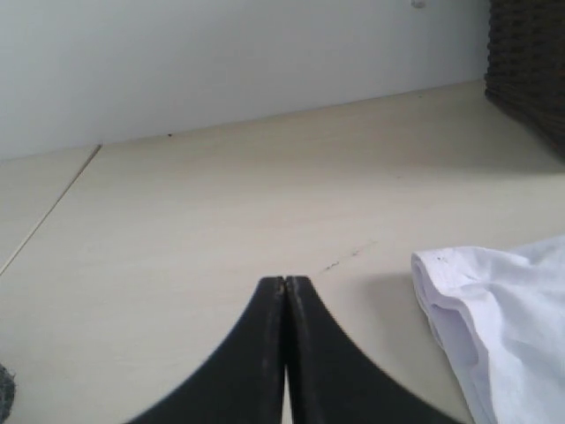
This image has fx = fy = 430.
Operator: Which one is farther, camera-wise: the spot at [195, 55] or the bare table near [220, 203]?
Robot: the spot at [195, 55]
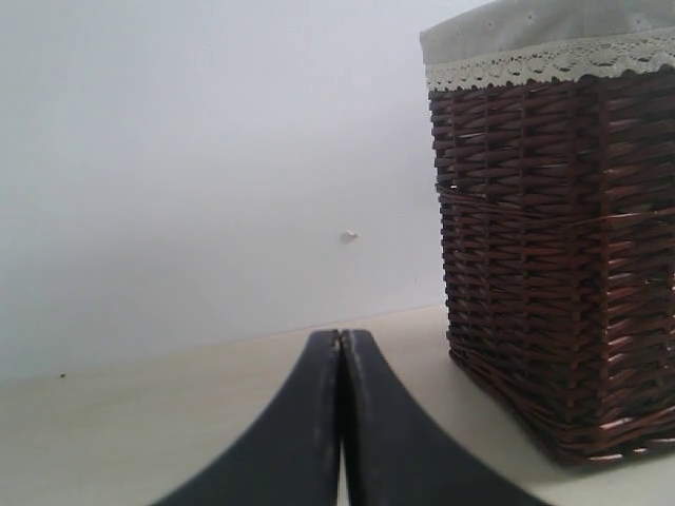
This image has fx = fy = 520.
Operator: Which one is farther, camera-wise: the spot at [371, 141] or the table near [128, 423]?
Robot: the spot at [371, 141]
